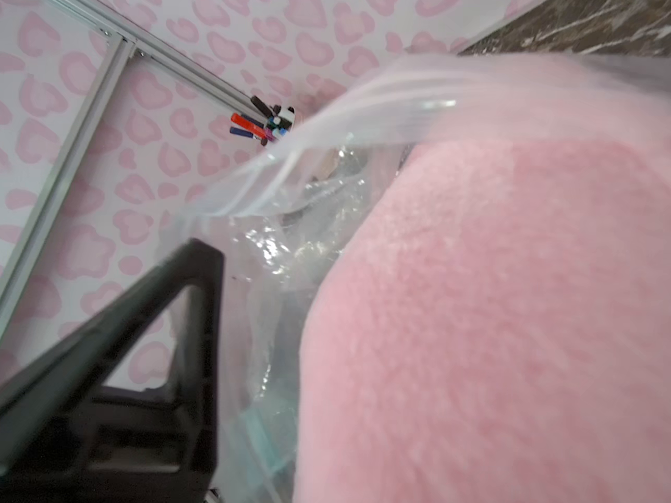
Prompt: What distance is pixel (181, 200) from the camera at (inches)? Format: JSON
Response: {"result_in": 28.8}

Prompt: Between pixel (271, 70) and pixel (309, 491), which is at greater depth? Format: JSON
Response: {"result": "pixel (271, 70)"}

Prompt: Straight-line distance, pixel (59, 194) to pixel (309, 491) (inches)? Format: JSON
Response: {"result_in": 27.2}

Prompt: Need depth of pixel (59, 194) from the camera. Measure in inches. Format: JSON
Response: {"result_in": 23.2}

